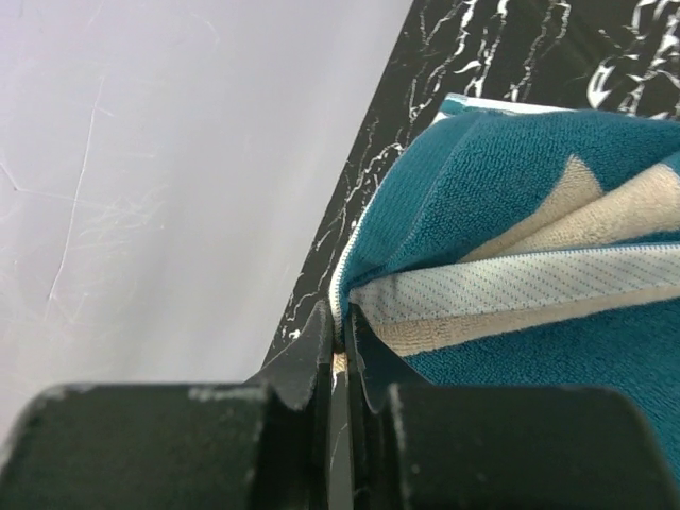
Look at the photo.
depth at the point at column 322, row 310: 5 inches.
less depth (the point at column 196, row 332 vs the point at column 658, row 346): The point at column 658, row 346.
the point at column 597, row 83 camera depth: 9 inches.
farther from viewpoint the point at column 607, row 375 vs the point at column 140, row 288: The point at column 140, row 288.
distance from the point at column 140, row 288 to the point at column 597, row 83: 16 inches.
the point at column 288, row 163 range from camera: 17 inches.
